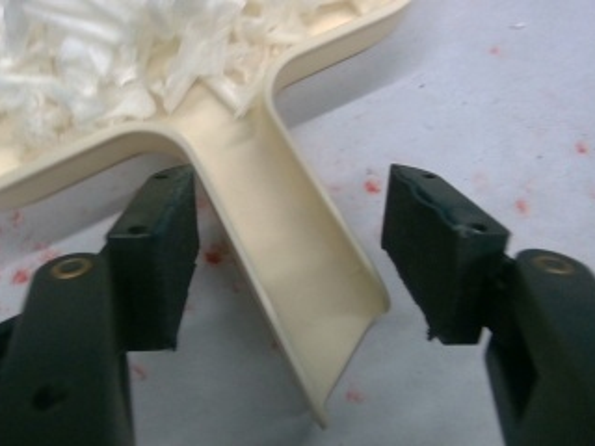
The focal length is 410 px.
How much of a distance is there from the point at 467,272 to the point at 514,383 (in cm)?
2.0

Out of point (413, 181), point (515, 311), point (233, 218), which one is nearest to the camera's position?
point (515, 311)

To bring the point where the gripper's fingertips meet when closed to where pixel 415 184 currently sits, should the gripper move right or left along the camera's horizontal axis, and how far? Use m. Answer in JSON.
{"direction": "right", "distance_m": 0.029}

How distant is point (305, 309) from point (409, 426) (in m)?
0.041

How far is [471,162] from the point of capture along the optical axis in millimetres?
128

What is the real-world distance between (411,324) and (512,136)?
6.8 centimetres

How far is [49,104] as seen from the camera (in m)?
0.118

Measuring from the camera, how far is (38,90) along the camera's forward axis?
116 millimetres

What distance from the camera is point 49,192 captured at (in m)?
0.110

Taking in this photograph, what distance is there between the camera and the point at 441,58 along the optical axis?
13.6 centimetres

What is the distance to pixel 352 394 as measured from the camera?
0.108 metres

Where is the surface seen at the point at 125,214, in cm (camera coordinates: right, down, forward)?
(-3.3, -0.2, 7.5)

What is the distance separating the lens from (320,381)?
0.108 meters

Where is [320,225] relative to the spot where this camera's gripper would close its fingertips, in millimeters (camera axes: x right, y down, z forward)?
(9, 5, 10)

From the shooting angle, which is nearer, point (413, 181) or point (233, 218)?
point (413, 181)

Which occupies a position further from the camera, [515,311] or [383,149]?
[383,149]

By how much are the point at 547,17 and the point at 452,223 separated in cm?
11.2

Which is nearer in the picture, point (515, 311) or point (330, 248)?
point (515, 311)

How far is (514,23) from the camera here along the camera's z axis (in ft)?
0.467

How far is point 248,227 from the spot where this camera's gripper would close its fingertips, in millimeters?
15

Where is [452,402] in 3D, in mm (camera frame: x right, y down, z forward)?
(41, 48, 110)

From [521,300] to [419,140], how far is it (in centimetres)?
6.9

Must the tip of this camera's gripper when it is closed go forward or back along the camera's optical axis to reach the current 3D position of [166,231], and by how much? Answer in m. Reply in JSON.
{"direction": "back", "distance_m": 0.036}

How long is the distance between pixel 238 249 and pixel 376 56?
0.079 metres

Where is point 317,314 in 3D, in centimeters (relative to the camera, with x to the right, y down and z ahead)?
(0.5, 2.5, 11.2)

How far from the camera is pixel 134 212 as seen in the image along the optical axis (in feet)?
0.247

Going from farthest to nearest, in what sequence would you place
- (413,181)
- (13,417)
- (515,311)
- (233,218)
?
(233,218)
(413,181)
(515,311)
(13,417)
